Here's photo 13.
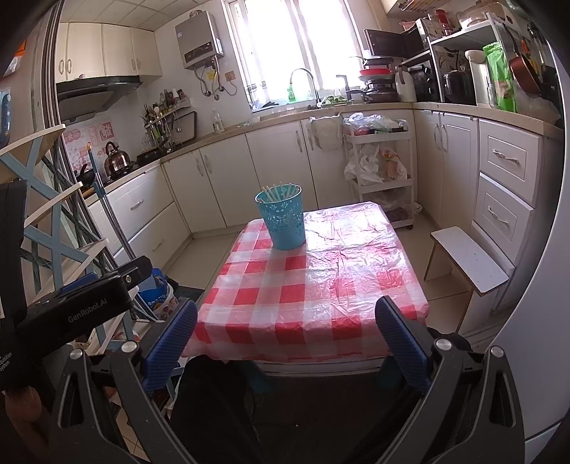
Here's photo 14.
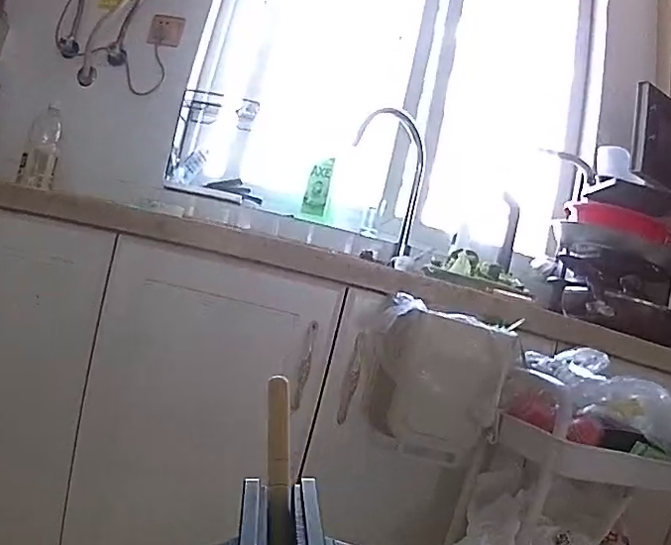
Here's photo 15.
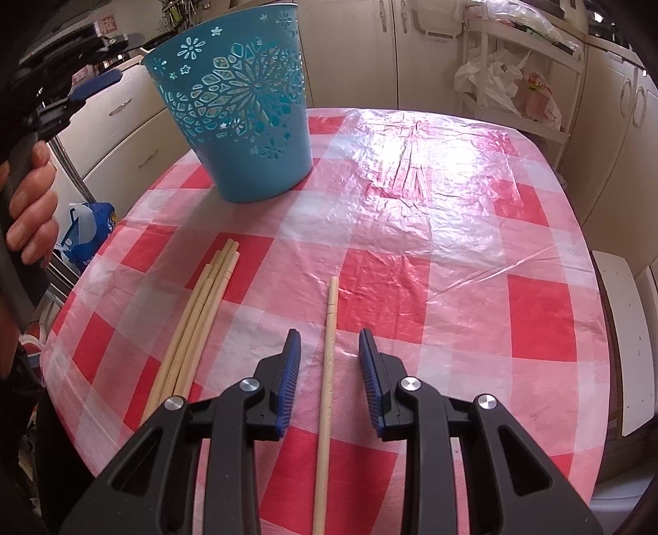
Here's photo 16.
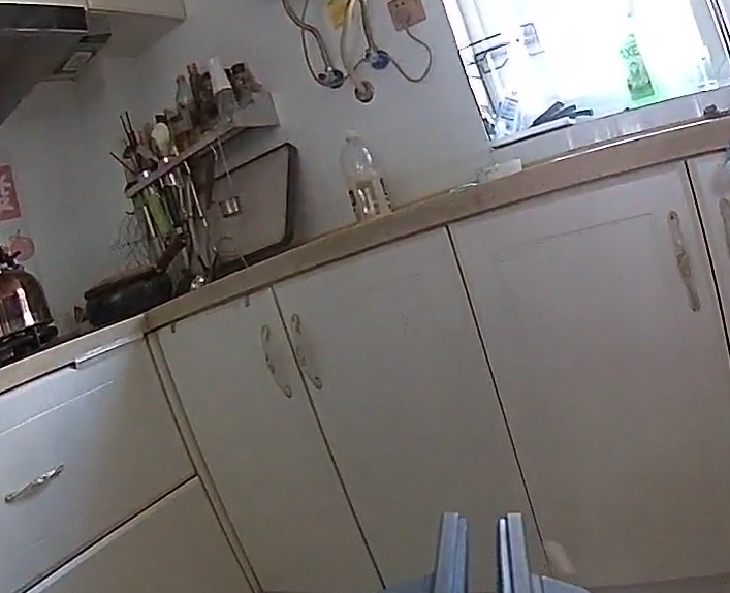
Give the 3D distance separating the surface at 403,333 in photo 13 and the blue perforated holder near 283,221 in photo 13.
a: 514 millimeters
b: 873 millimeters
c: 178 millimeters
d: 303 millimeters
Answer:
a
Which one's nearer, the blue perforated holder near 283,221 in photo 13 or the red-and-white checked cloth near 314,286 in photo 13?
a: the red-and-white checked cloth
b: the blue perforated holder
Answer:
a
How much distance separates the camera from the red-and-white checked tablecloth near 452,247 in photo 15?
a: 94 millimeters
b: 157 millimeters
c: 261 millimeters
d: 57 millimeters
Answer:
b
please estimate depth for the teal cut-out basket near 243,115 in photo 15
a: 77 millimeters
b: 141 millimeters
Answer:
b
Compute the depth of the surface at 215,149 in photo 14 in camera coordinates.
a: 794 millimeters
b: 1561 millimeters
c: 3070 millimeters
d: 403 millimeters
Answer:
b
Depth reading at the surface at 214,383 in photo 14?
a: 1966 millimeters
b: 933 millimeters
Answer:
b
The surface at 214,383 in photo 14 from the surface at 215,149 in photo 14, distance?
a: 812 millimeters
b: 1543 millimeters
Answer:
a
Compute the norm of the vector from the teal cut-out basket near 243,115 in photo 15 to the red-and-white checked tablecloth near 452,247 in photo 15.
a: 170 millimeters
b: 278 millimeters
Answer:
a
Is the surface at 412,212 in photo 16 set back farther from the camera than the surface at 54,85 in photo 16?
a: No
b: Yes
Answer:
a
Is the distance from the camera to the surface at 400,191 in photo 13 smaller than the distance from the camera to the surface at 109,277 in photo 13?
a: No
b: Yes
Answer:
a
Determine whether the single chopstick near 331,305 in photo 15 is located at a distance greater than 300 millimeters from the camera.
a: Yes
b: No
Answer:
b
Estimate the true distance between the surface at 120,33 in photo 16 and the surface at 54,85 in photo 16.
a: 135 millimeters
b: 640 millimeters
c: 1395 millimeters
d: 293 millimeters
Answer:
d
